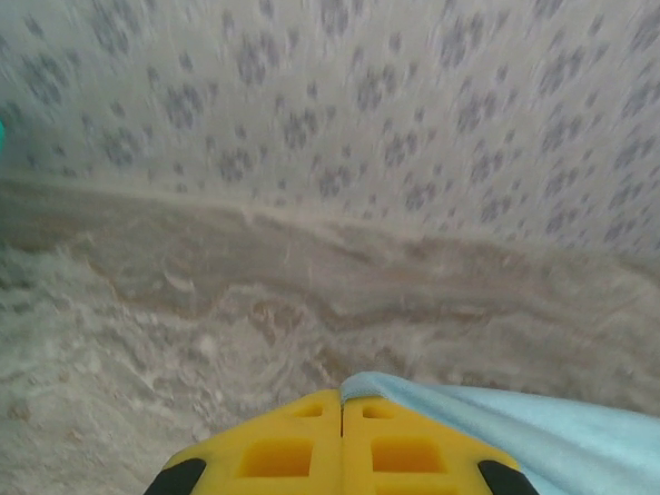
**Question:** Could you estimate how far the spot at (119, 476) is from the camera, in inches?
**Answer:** 12.1

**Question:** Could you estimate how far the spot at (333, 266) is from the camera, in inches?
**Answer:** 19.1

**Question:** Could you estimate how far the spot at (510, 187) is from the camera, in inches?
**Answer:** 21.9

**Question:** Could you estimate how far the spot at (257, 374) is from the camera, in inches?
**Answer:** 15.1

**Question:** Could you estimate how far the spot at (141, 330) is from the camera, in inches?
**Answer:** 14.8

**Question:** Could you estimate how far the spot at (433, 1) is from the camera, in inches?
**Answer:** 14.3

